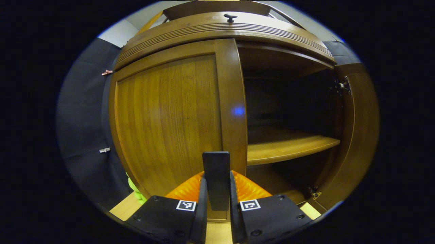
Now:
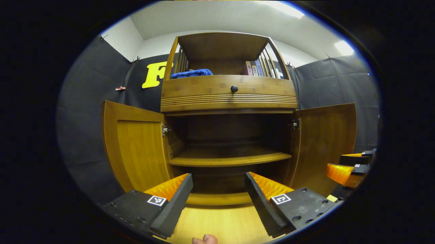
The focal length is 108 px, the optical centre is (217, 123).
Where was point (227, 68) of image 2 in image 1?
hidden
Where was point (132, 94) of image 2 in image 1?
hidden
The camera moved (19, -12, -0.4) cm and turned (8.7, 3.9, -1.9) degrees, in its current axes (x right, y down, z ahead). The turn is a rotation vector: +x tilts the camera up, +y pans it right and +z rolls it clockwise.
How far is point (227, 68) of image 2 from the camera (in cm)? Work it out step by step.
Same point in image 1: hidden, so can't triangulate
Depth ≈ 77.1 cm
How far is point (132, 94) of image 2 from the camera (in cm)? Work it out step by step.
Same point in image 1: hidden, so can't triangulate
Depth ≈ 78.3 cm
